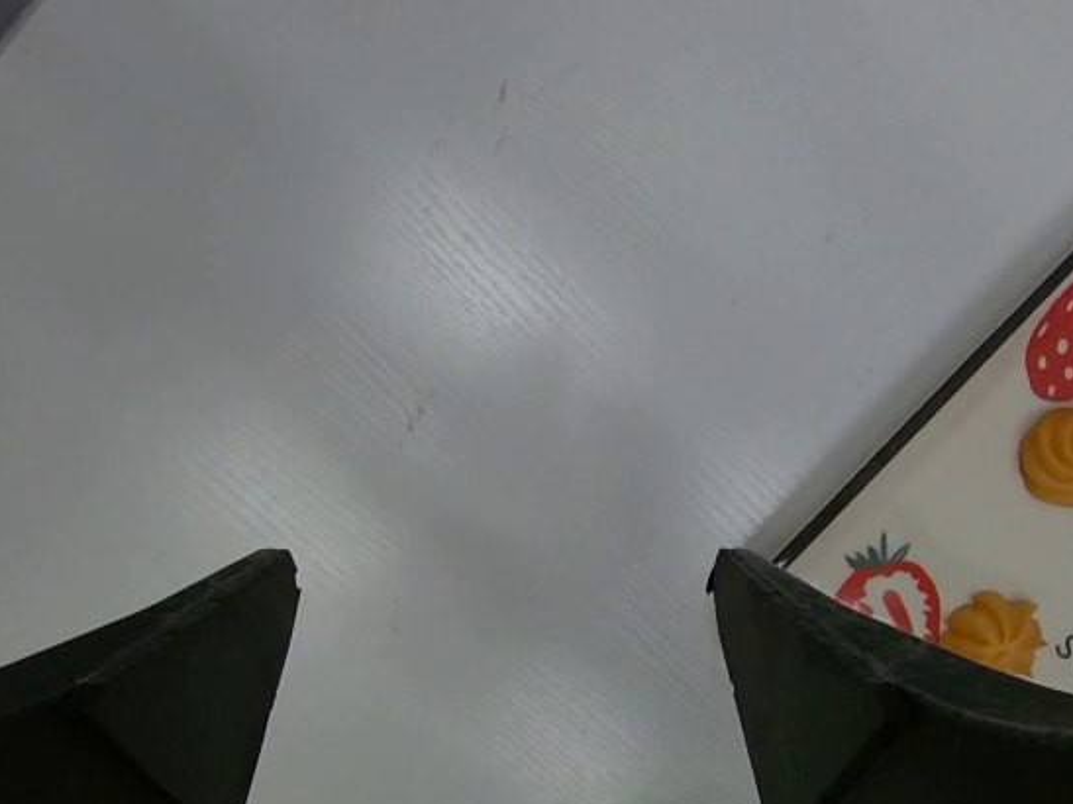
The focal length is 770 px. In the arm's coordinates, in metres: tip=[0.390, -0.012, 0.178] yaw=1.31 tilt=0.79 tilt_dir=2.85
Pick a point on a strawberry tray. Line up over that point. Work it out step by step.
Strawberry tray: at (991, 534)
Going straight down, the gripper lands at: (508, 481)
Offset right in the picture ≈ 0.200 m
Offset up in the picture ≈ -0.024 m
Picture right, in the arm's axes = (cos(yaw), sin(yaw)) = (cos(1.31), sin(1.31)) = (0.258, 0.966)
Picture up, in the arm's axes = (-sin(yaw), cos(yaw)) = (-0.966, 0.258)
Move = offset right × picture right + offset up × picture up = 0.200 × (0.258, 0.966) + (-0.024) × (-0.966, 0.258) = (0.075, 0.187) m
Target = tip + move = (0.390, -0.012) + (0.075, 0.187) = (0.465, 0.175) m
Length of the move = √(0.075² + 0.187²) = 0.201 m
Already lined up (within 0.02 m)? 0.201 ≥ 0.02, so no
